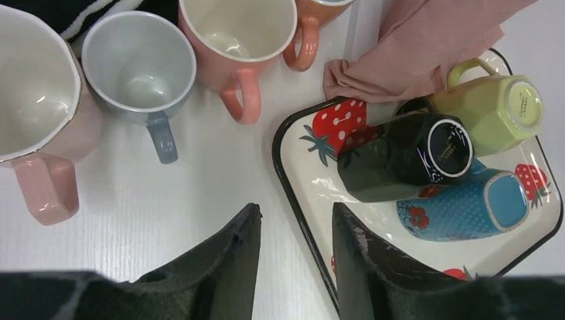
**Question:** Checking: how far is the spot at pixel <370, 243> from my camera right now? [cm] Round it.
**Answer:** 9 cm

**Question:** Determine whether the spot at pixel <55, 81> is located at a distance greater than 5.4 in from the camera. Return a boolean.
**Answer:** True

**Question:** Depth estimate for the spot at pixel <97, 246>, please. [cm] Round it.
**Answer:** 28 cm

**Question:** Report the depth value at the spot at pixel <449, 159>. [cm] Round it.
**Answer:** 26 cm

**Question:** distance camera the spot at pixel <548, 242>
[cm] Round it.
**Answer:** 43 cm

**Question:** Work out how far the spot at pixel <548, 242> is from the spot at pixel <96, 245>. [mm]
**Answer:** 533 mm

